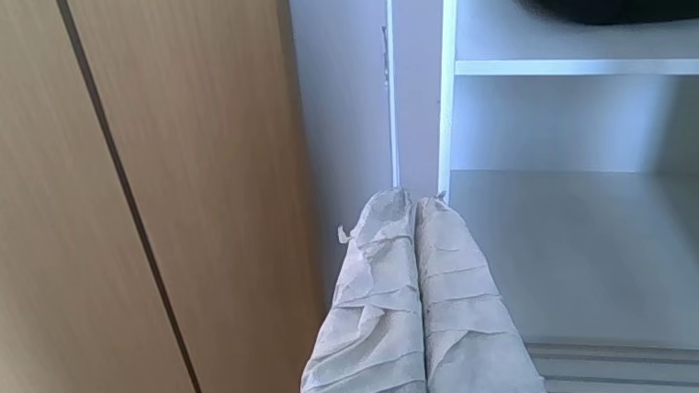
**Question:** Is the point at (561,26) farther from the camera than the point at (509,269)? Write 1 for yes and 0 for no.
**Answer:** 0

**Question:** Guess how far the point at (655,367) is from the lens. Measure in mm. Just the number.
**Answer:** 881

**Question:** Tell me the distance from the viewpoint to the point at (619,278). Measure in mm. Just the number.
**Answer:** 1036

**Question:** depth from camera for the point at (165,117)
Measure in mm. Just the number.
**Answer:** 434

**Question:** Taking the point at (501,44) as the closer one, how much farther is the point at (503,179)? Measure in mm. Just the number.
**Answer:** 592

